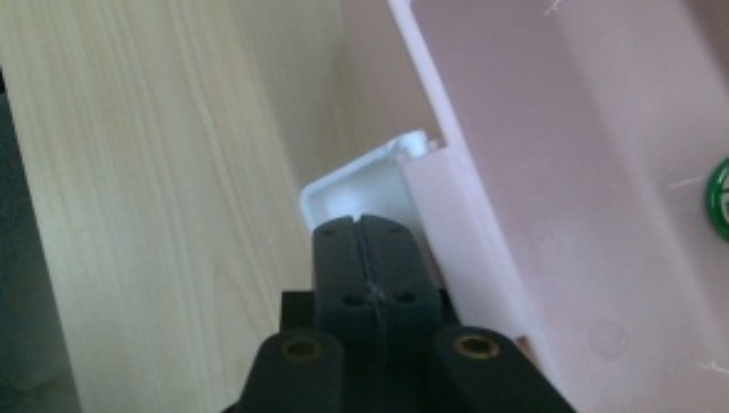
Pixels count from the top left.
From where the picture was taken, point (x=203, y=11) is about 229 mm away.
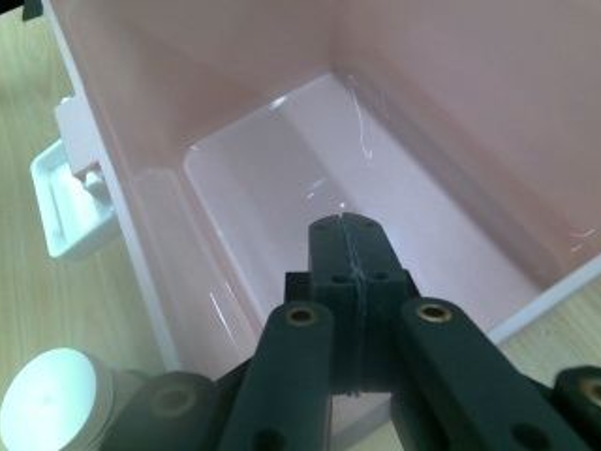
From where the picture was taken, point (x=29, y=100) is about 346 mm away.
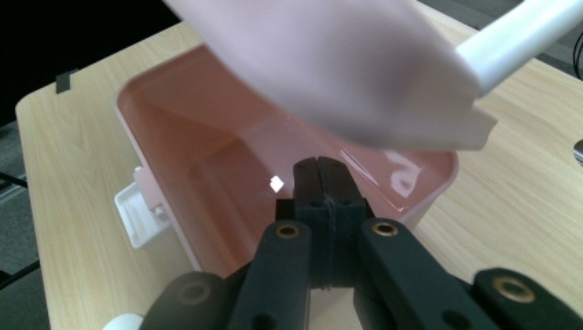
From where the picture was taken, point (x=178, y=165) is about 318 mm away.
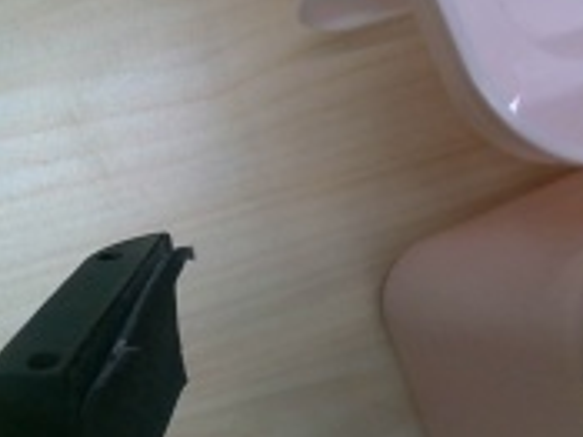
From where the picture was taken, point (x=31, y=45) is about 224 mm away.
